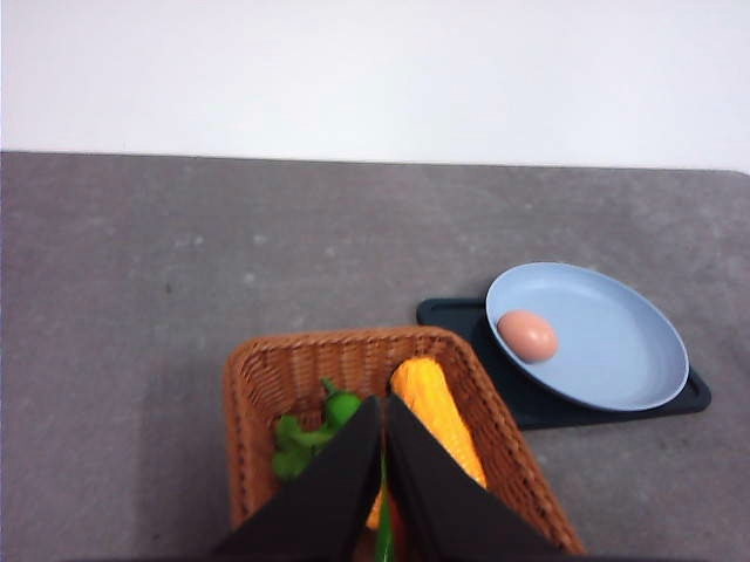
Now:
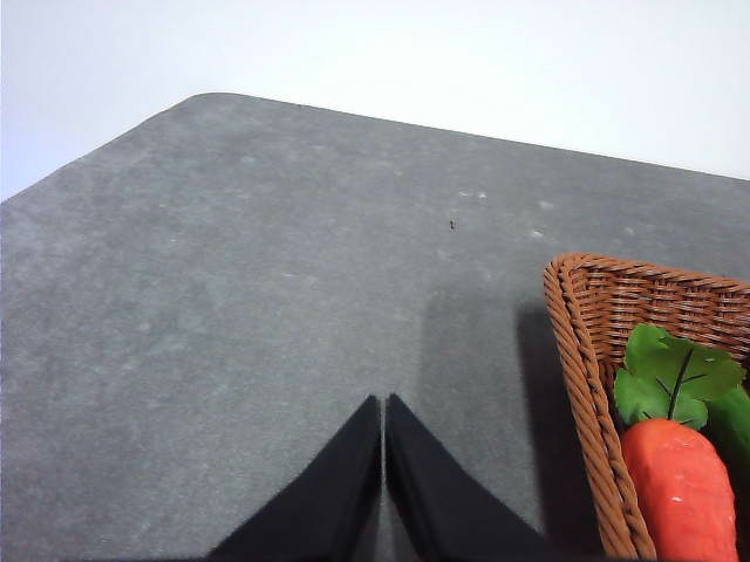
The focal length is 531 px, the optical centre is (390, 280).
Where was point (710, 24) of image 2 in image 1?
[376, 42]
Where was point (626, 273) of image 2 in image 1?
[294, 346]
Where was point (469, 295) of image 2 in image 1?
[185, 371]
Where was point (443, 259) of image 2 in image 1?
[160, 334]
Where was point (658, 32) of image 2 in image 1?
[334, 52]
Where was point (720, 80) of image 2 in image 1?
[394, 87]
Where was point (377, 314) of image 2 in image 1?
[96, 422]
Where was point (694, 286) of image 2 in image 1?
[344, 343]
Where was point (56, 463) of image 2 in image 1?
out of view
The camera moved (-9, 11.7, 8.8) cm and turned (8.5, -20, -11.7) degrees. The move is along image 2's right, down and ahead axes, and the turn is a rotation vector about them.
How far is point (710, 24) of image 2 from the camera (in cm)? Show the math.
Same point in image 1: (376, 42)
Lens distortion: small
Without the rotation = (376, 42) rotated by (-8.5, 20, 11.7) degrees = (605, 140)
Disparity in y = 140 − 24 = 116 px
Pixels from centre = 140 − 280 = -140 px
Depth = (focal length × move down − pixels from centre × move ahead) / disparity = (531 × 11.7 − (-140) × 8.8) / 116 = (6212.7 − (-1232)) / 116 = 7444.7 / 116 = 64.2 cm
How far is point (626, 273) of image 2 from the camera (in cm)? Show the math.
Same point in image 1: (294, 346)
Lens distortion: small
Without the rotation = (294, 346) rotated by (-8.5, 20, 11.7) degrees = (460, 425)
Disparity in x = 460 − 626 = -166 px
Pixels from centre = 460 − 390 = 70 px
Depth = (focal length × move right − pixels from centre × move ahead) / disparity = (531 × (-9) − 70 × 8.8) / (-166) = (-4779 − 616) / (-166) = -5395 / (-166) = 32.5 cm
